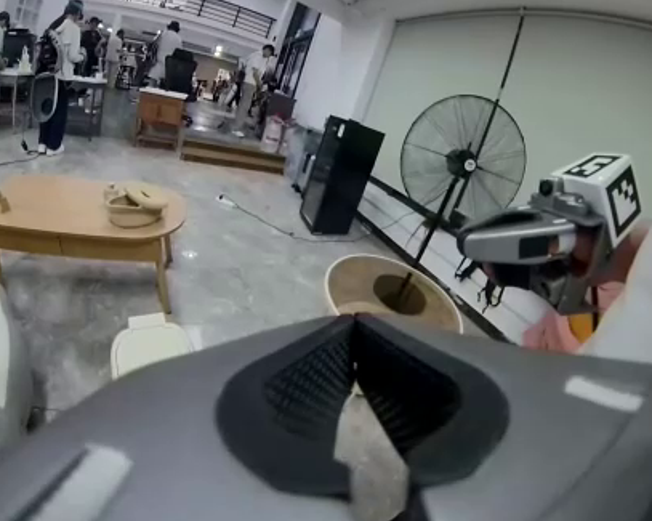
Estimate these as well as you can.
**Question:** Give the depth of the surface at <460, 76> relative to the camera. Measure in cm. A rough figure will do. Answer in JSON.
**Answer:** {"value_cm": 165}

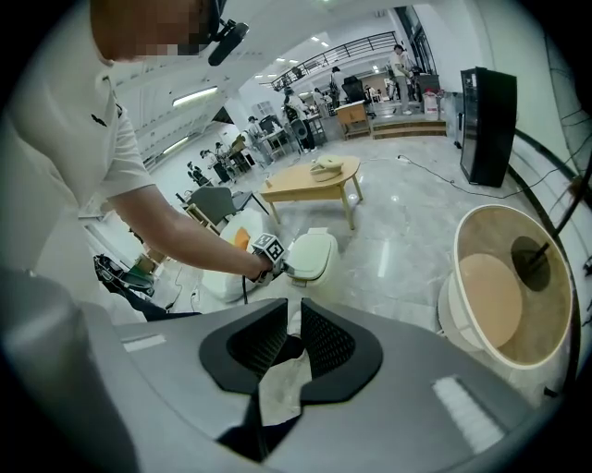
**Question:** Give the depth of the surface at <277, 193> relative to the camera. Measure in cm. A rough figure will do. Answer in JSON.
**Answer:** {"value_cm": 121}

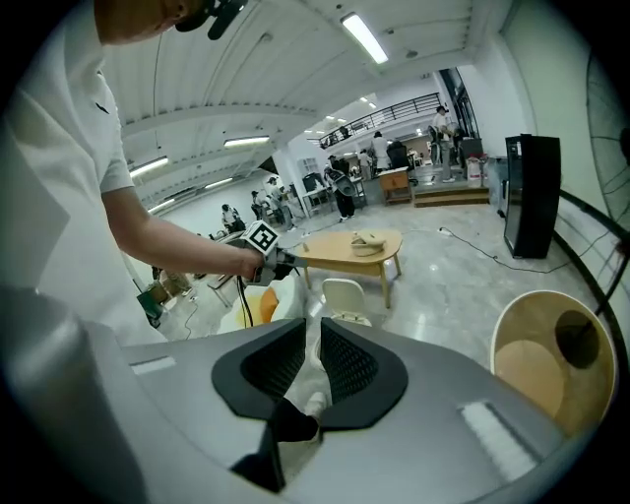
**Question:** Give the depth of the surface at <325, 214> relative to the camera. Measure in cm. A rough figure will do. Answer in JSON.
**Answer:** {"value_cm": 456}

